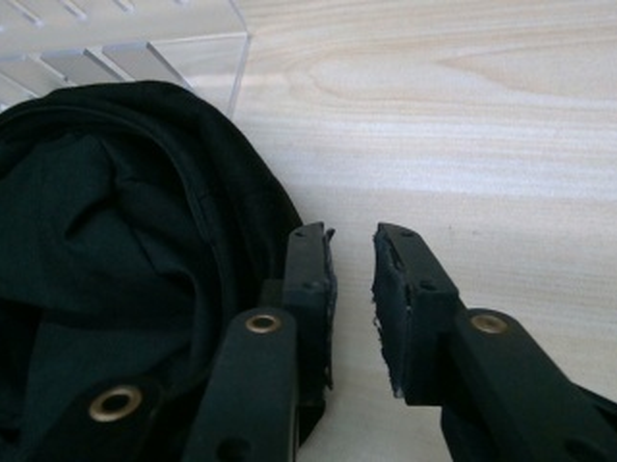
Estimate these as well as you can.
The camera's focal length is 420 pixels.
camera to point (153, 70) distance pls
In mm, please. 196 mm
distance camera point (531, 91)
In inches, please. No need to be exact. 7 in
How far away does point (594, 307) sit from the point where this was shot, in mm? 157 mm
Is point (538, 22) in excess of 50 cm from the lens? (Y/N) N
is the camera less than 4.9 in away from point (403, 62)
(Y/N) N
